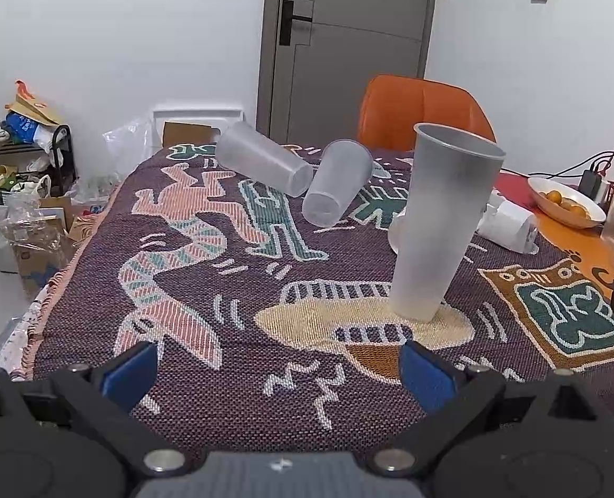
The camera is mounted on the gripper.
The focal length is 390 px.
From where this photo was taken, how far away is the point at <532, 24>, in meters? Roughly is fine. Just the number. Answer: 1.08
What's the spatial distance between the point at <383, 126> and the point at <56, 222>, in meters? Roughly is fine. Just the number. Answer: 1.11
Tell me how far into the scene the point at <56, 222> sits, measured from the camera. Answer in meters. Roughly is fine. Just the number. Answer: 1.15
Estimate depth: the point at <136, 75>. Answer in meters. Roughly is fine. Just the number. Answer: 1.66
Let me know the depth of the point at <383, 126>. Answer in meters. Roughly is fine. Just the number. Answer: 1.03
